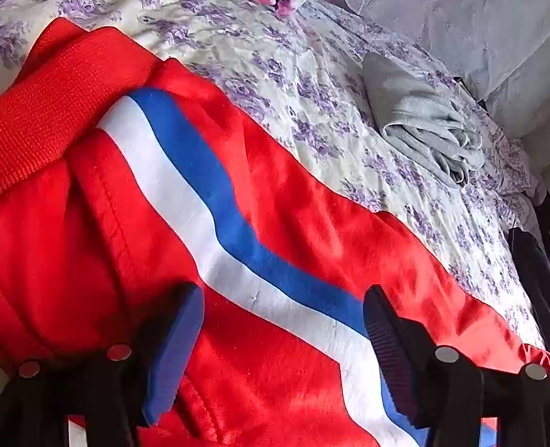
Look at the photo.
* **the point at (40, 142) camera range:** 8 cm
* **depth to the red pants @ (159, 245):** 10 cm
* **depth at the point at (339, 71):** 45 cm
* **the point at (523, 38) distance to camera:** 60 cm
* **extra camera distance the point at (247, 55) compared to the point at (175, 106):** 15 cm
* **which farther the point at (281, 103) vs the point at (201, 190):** the point at (281, 103)
